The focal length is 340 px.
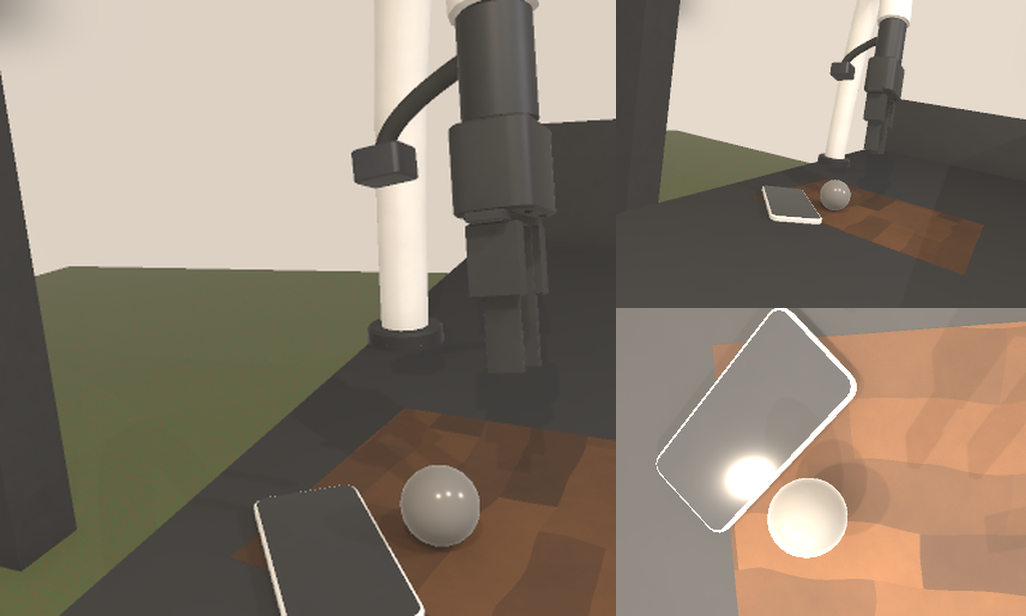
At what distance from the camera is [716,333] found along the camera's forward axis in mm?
245

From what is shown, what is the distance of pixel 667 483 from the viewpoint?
280 millimetres

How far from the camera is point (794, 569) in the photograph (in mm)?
254

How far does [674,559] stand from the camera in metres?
0.291

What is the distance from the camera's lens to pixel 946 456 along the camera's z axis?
203mm
